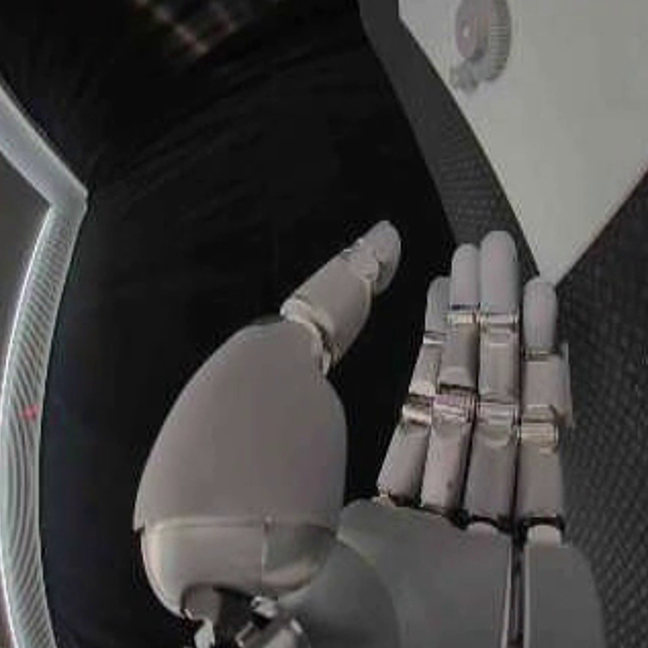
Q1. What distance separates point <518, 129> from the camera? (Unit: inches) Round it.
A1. 6 inches, roughly.

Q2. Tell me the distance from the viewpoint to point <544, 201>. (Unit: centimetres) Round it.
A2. Roughly 14 centimetres.

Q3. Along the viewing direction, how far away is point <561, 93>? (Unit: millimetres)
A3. It's roughly 100 millimetres from the lens.

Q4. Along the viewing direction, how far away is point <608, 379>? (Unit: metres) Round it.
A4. Its depth is about 0.11 metres.

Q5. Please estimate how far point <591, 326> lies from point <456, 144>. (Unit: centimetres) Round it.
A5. The distance is about 22 centimetres.

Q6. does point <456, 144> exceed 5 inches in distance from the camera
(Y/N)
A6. Y

